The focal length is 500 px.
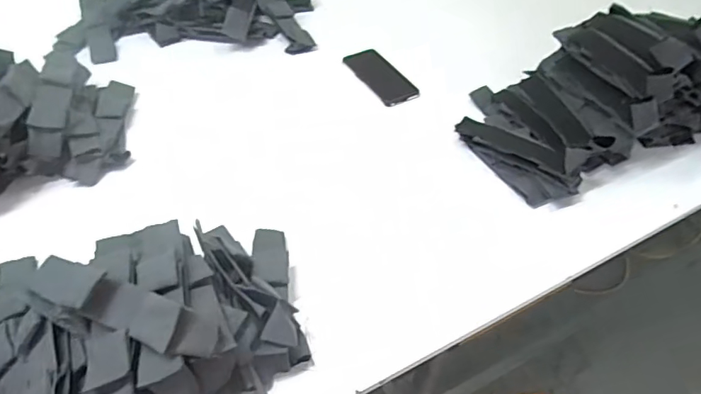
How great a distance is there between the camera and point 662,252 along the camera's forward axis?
1725 mm

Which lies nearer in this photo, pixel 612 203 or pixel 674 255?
pixel 612 203

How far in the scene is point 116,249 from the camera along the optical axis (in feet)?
1.90

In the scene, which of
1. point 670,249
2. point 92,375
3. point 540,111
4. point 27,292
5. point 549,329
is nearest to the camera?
point 92,375

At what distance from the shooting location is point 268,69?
103.3cm

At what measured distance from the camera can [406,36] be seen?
1.09 m

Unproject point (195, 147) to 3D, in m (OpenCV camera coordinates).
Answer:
(-0.264, -0.084, 0.854)

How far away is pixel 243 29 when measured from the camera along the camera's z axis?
3.340 feet

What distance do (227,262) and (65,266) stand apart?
0.560 ft

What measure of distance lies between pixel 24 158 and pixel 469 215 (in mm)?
677

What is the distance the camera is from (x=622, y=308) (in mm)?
1481

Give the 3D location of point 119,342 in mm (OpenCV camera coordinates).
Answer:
(-225, 142, 490)

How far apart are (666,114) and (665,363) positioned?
837 millimetres

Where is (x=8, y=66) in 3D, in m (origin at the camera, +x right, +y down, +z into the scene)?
(-0.538, -0.206, 0.793)

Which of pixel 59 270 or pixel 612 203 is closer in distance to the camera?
pixel 59 270

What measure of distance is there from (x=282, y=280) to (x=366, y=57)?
23.47 inches

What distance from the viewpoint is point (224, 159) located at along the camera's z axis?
2.767 ft

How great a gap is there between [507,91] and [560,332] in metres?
0.86

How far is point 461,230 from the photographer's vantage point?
0.80 meters

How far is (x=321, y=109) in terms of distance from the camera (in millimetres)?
953

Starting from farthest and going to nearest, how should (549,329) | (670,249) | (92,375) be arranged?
(670,249), (549,329), (92,375)

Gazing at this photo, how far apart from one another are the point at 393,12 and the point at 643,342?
1125 millimetres

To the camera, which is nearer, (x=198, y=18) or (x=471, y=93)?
(x=471, y=93)
